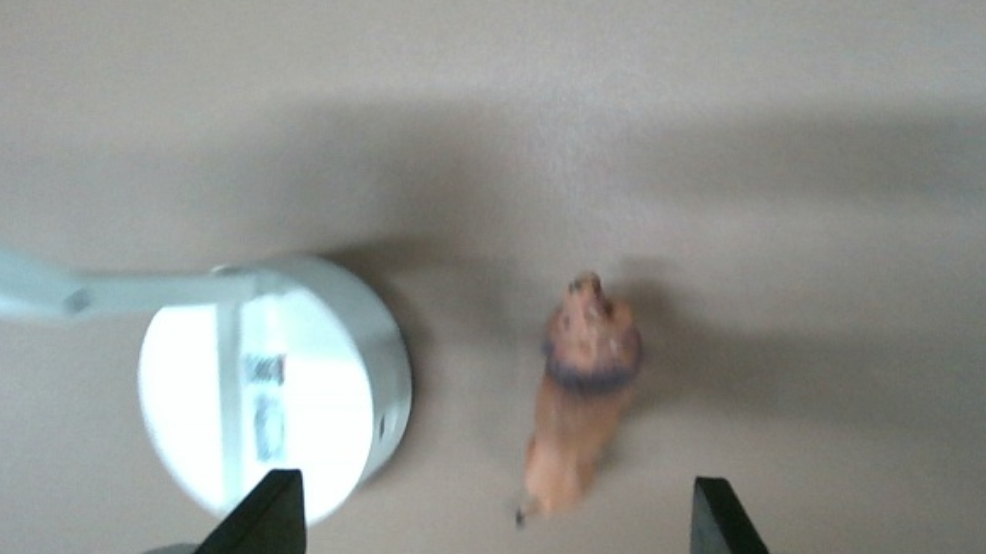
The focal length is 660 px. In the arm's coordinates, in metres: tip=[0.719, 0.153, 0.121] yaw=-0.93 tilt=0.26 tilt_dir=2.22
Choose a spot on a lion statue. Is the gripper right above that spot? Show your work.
Lion statue: at (582, 391)
Where the gripper would land: (559, 430)
Offset right in the picture ≈ 0.012 m
Offset up in the picture ≈ 0.019 m
Picture right, in the arm's axes = (cos(yaw), sin(yaw)) = (cos(-0.93), sin(-0.93)) = (0.598, -0.802)
Picture up, in the arm's axes = (-sin(yaw), cos(yaw)) = (0.802, 0.598)
Move = offset right × picture right + offset up × picture up = 0.012 × (0.598, -0.802) + 0.019 × (0.802, 0.598) = (0.022, 0.002) m
New position = tip + move = (0.719, 0.153) + (0.022, 0.002) = (0.741, 0.155) m
Distance to move = √(0.022² + 0.002²) = 0.022 m
Lined up (within 0.02 m)? 0.022 ≥ 0.02, so no
